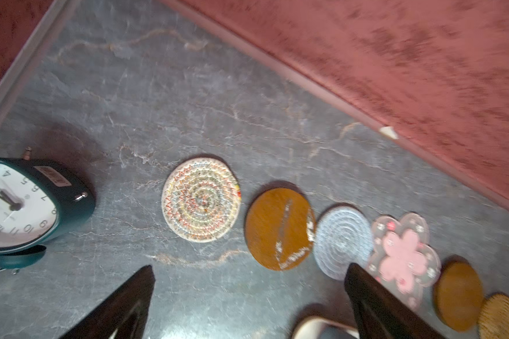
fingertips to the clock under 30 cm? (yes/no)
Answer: Yes
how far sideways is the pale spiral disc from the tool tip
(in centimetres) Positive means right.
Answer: -6.6
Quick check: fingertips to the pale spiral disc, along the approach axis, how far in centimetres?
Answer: 15.6
